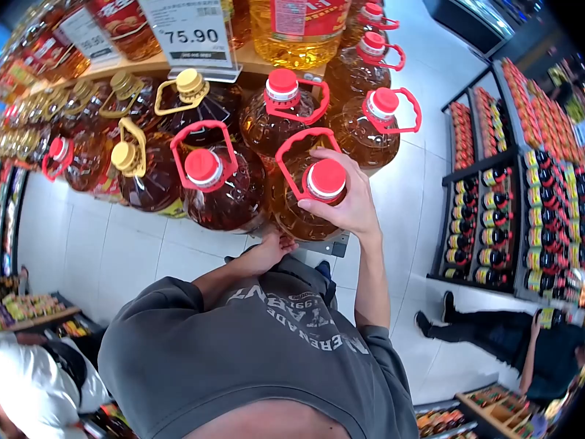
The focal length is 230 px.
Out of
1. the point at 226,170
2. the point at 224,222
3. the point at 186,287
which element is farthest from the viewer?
the point at 224,222

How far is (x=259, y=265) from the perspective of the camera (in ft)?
1.459

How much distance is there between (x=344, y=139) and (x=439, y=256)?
1555 mm

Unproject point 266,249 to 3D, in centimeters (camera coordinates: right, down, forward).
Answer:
(-5.3, 6.2, 45.9)

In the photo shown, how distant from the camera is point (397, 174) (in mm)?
1542

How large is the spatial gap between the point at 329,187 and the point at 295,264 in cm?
33.8

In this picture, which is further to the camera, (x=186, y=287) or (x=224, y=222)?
(x=224, y=222)

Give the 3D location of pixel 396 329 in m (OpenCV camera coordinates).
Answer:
(0.802, 0.819, 1.425)

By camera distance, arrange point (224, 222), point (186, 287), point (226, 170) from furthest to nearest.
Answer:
1. point (224, 222)
2. point (186, 287)
3. point (226, 170)

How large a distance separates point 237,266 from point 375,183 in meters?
1.304

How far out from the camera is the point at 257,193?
0.381m

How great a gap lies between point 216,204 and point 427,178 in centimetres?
175.7

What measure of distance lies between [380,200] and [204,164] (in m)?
1.428

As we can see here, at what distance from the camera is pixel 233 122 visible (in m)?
0.429

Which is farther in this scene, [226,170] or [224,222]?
[224,222]

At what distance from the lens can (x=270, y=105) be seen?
31.7 cm

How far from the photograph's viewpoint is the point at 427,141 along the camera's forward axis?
5.380ft

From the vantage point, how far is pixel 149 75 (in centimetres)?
35.6

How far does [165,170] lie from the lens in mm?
373

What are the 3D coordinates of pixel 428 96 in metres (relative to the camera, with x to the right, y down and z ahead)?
(1.447, -1.288, 1.768)

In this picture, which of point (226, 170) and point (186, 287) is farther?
point (186, 287)

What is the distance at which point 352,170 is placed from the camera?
0.288 metres

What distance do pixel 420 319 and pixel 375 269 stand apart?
61.56 inches
